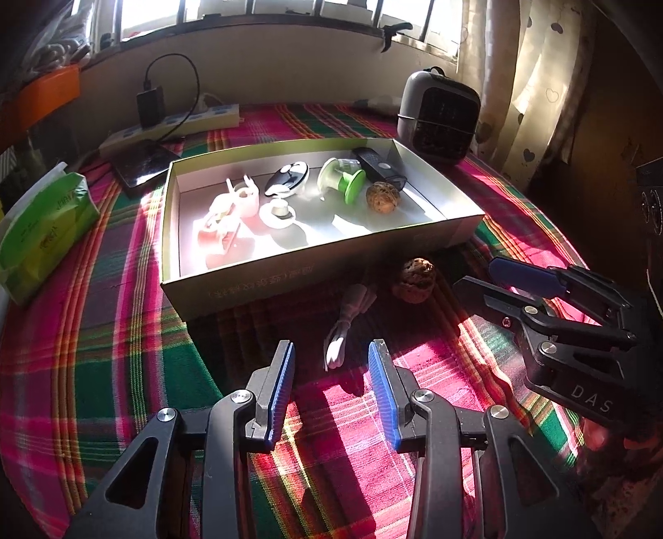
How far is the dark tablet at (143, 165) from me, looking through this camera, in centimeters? Around 22.3 centimeters.
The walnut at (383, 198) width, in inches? Around 1.1 inches.
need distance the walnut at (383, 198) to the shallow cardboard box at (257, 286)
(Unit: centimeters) Around 12.8 centimeters.
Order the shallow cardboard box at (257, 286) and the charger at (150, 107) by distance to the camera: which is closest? The shallow cardboard box.
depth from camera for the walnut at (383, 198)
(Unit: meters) Around 0.201 meters.
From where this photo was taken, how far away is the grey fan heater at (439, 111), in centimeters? Around 25.7 centimeters.
